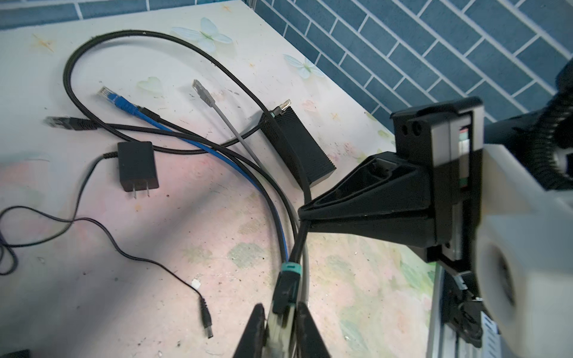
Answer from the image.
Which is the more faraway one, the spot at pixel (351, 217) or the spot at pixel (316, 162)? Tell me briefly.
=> My answer is the spot at pixel (316, 162).
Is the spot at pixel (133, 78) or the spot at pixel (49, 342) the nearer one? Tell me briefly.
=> It looks like the spot at pixel (49, 342) is nearer.
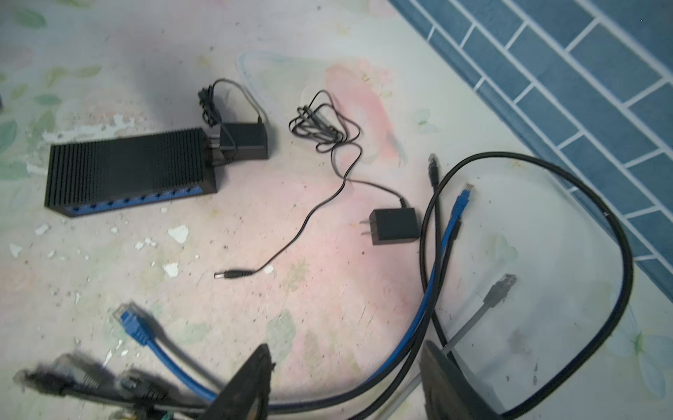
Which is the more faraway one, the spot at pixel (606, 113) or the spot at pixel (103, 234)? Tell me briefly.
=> My answer is the spot at pixel (606, 113).
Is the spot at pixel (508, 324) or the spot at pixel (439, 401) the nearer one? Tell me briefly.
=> It looks like the spot at pixel (439, 401) is nearer.
